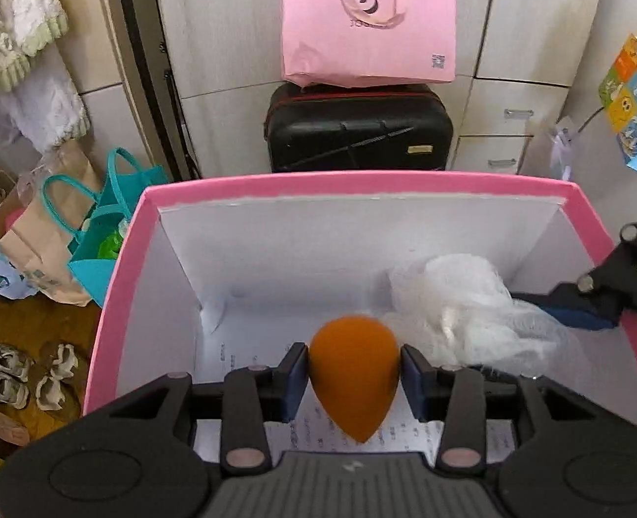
Input: Which is nearer to the camera, would you say: the orange teardrop sponge at [354, 356] or the pink paper bag at [369, 20]?
Output: The orange teardrop sponge.
Input: Which would the camera see as farther away: the open pink box at [356, 183] or the point at [245, 54]?
Output: The point at [245, 54].
Input: I'd like the distance from the camera to the black suitcase at [359, 129].
Output: 0.612 m.
Input: What depth would a depth sensor at the camera report for the point at [452, 48]?
Output: 0.553 m.
Input: How far into the scene is the point at [338, 309], counting from the camera?
Output: 0.216 m.
Input: Tell me the distance from the viewpoint to the point at [80, 186].
Output: 0.725 m.
